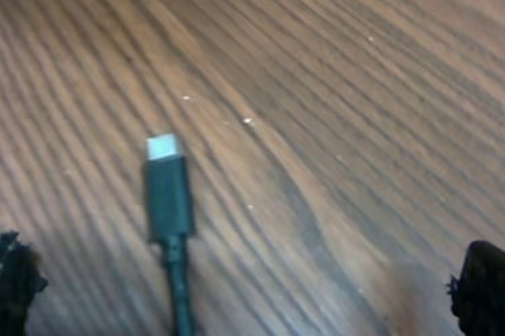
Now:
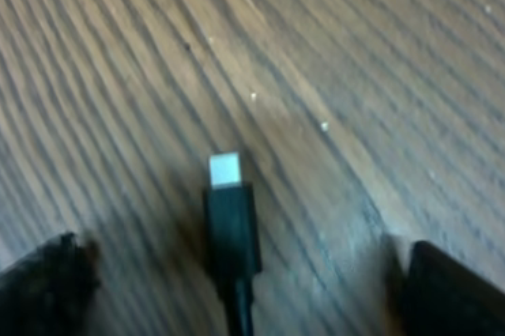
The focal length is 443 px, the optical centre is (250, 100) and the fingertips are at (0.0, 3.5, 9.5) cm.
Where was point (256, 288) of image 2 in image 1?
[193, 254]
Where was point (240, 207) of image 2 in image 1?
[175, 175]
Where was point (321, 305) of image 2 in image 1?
[252, 268]
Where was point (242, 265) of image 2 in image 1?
[175, 219]
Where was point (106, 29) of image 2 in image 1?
[57, 46]
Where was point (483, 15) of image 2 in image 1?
[368, 43]
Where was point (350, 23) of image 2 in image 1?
[266, 46]
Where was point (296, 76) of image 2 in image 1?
[222, 84]
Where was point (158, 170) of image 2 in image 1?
[100, 156]
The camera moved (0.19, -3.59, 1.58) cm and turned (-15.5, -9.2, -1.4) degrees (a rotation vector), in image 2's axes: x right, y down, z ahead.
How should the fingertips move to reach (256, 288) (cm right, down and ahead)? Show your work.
Match in image 1: (193, 254)
Lens distortion: small
Corrected for the turn = (193, 254) rotated by (15.5, 9.2, 1.4) degrees = (264, 127)
Parallax in y = 127 - 288 = -161 px
Pixels from centre = 127 - 100 = 27 px
Depth = (focal length * move down - pixels from centre * move ahead) / parallax = (443 * (-3.59) - 27 * 1.58) / (-161) = (-1590.37 - 42.66) / (-161) = -1633.03 / (-161) = 10.1 cm
Right of the camera = (x - centre x) * depth / focal length = (256 - 250) * 10.1 / 443 = 0.1 cm
Down from the camera = (y - centre y) * depth / focal length = (288 - 100) * 10.1 / 443 = 4.3 cm
From the fingertips = (right, down, depth) - fingertips = (0.1, 4.3, 10.1) - (0.0, 3.5, 9.5) = (0.1, 0.8, 0.6) cm
Between the fingers? maybe
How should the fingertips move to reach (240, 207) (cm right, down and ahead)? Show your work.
Match in image 1: (175, 175)
Lens distortion: small
Corrected for the turn = (175, 175) rotated by (15.5, 9.2, 1.4) degrees = (247, 53)
Parallax in y = 53 - 207 = -154 px
Pixels from centre = 53 - 100 = -47 px
Depth = (focal length * move down - pixels from centre * move ahead) / parallax = (443 * (-3.59) - (-47) * 1.58) / (-154) = (-1590.37 - (-74.26)) / (-154) = -1516.11 / (-154) = 9.8 cm
Right of the camera = (x - centre x) * depth / focal length = (240 - 250) * 9.8 / 443 = -0.2 cm
Down from the camera = (y - centre y) * depth / focal length = (207 - 100) * 9.8 / 443 = 2.4 cm
From the fingertips = (right, down, depth) - fingertips = (-0.2, 2.4, 9.8) - (0.0, 3.5, 9.5) = (-0.2, -1.1, 0.3) cm
Between the fingers? maybe
